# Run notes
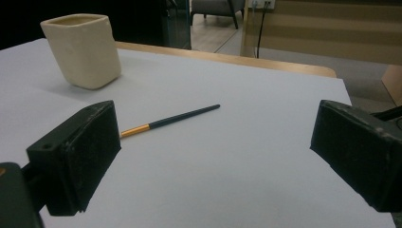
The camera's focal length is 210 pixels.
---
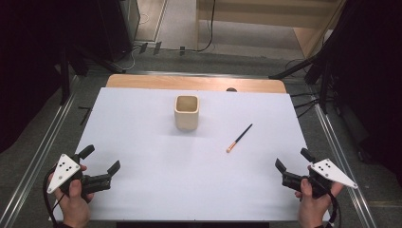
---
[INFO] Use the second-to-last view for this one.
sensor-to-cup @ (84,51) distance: 31.6 cm
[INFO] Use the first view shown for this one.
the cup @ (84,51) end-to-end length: 13.8 cm
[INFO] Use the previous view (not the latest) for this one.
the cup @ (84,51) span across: 9.7 cm
